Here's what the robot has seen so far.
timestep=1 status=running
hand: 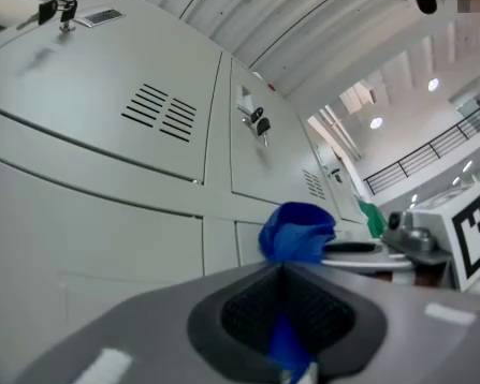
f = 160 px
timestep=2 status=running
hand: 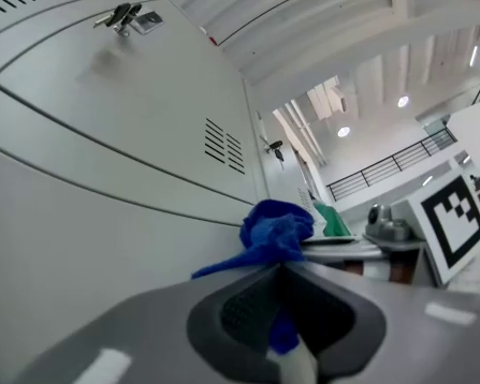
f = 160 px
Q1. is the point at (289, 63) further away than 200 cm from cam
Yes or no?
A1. No.

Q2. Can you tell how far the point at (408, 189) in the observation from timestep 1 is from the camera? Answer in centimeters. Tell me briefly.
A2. About 386.6 cm from the camera.

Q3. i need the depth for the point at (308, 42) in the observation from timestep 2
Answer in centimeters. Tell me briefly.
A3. 101.5 cm.

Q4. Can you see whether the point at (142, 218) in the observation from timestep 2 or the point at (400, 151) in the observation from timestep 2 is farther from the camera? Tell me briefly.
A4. The point at (400, 151) in the observation from timestep 2, by depth.

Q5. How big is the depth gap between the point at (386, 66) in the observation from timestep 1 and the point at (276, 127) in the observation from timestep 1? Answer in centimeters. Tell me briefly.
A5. The point at (386, 66) in the observation from timestep 1 sits 224.0 cm further back.

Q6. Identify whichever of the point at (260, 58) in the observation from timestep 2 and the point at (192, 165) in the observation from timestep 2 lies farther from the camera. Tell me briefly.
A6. Farther: the point at (260, 58) in the observation from timestep 2

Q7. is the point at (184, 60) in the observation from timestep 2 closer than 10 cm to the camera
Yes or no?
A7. No.

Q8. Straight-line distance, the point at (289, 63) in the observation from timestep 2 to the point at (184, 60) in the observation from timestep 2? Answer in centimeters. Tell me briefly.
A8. They're about 149.2 cm apart.

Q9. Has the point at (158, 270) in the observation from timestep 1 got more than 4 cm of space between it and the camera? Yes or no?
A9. Yes.

